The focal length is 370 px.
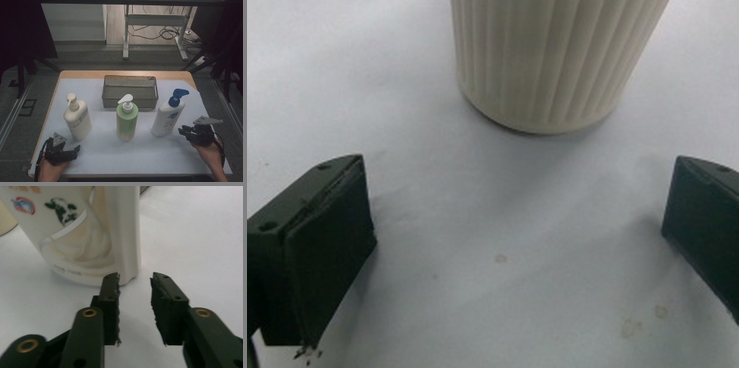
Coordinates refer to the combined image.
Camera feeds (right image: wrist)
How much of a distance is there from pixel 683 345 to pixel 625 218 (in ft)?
0.115

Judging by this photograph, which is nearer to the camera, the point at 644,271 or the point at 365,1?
the point at 644,271

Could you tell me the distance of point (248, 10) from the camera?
13.9cm

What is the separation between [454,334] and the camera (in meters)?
0.094

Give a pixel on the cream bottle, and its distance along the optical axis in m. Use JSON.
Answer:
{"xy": [555, 55], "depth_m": 0.089}

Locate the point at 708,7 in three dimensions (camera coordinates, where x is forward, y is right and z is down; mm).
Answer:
(144, 85, -70)

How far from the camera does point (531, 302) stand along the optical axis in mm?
97

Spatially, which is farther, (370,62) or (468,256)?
(370,62)

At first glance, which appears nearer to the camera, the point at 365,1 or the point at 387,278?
the point at 387,278

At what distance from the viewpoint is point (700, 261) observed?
80mm

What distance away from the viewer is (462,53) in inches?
4.18

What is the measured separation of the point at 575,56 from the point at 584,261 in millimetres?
54

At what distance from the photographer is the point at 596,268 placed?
0.331 feet

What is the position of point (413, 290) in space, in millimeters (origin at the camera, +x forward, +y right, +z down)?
(98, -21, 28)

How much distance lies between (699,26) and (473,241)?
0.119 meters

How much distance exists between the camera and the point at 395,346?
9.2 centimetres

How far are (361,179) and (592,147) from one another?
70 millimetres

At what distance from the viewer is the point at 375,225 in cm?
10.5
